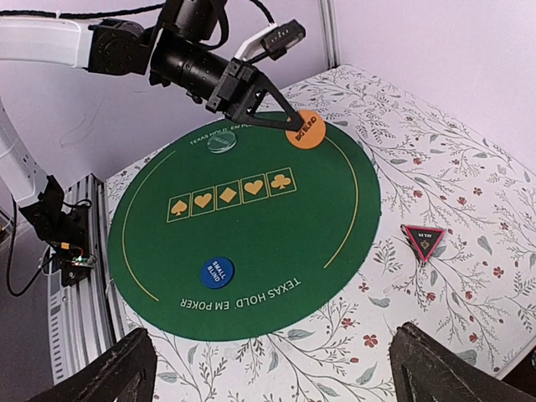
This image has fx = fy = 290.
Scanning the picture right to left like Arabic text, which would you reach first, the blue disc at (219, 270) or the orange disc at (311, 134)?
=> the orange disc
In the camera view, which side of the blue disc at (219, 270), left or right, faces toward the gripper?
=> right
If this photo were flipped vertically, would the orange disc at (311, 134) appear on the left or right side of the gripper?
=> right
If you read the image row by row starting at the top edge, which of the orange disc at (311, 134) or the blue disc at (219, 270) comes up first?
=> the orange disc
